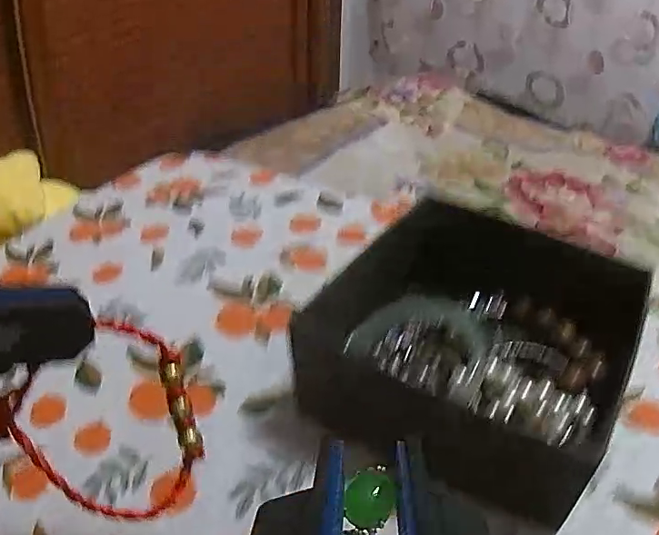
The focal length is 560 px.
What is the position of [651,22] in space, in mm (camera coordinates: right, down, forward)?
(1082, -880, 1571)

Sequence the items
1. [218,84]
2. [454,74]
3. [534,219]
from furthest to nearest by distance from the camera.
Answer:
[454,74], [218,84], [534,219]

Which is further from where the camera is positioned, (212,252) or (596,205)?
(596,205)

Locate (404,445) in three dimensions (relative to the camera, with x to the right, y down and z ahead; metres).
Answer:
(0.016, 0.038, 0.115)

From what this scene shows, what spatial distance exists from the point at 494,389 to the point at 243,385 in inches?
4.75

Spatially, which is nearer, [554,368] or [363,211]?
[554,368]

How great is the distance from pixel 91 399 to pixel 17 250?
0.181 m

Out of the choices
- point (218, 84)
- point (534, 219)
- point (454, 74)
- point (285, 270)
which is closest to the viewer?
point (285, 270)

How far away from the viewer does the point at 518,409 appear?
210mm

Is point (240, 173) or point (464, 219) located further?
point (240, 173)

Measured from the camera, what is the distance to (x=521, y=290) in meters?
0.288

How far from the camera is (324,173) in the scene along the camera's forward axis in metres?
0.997

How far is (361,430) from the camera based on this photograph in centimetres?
22.8

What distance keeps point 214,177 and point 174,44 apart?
0.702 metres

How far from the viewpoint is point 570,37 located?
69.88 inches

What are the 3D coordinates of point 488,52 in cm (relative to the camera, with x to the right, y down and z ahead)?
(59.3, -83.8, 198.2)

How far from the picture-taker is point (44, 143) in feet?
2.746

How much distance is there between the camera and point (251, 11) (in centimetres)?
114.0

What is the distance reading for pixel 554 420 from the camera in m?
0.203

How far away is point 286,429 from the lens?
0.245 metres

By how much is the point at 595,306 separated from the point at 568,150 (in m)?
1.086

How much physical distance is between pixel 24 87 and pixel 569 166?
1102mm

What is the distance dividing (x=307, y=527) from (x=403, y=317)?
0.621 feet
